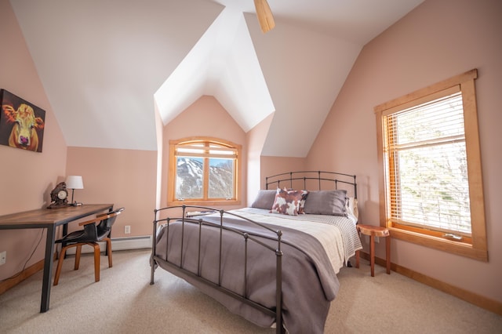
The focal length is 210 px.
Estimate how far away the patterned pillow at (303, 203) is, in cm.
280.3
